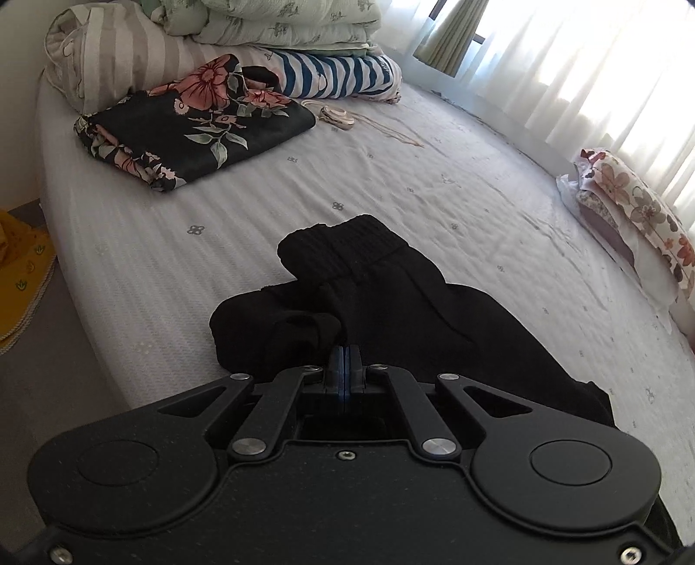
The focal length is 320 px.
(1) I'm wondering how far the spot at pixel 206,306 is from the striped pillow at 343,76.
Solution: About 63.1 centimeters.
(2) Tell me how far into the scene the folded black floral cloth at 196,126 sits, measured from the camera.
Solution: About 31.4 centimeters.
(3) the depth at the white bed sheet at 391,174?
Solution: About 46.2 centimeters.
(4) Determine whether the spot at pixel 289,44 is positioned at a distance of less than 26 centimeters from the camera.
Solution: No.
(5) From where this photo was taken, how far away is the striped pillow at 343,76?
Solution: About 62.7 centimeters.
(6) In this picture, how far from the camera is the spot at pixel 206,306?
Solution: About 19.8 centimeters.
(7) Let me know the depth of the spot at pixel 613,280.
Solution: About 73.0 centimeters.
